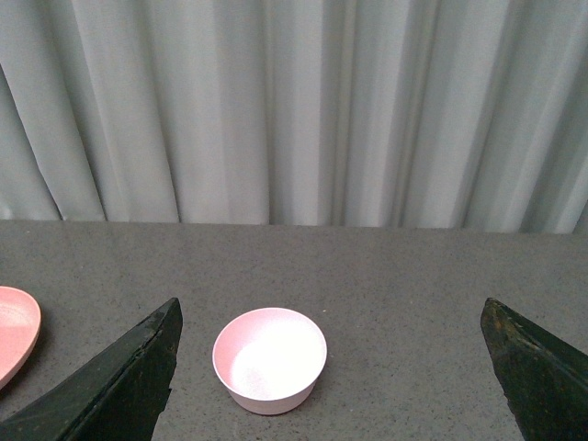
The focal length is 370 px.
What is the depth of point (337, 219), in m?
0.754
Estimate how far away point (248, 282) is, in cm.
56.5
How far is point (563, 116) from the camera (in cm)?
61.3
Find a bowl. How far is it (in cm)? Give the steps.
Position in the image: (269, 360)
Opposite edges: (232, 396), (309, 318)
Span in pixels = √((309 - 232)² + (396 - 318)²) = 110 px
True span ≈ 12.2 cm
Depth = focal length × true span / span in pixels = 370 × 12.2 / 110 = 41.0 cm
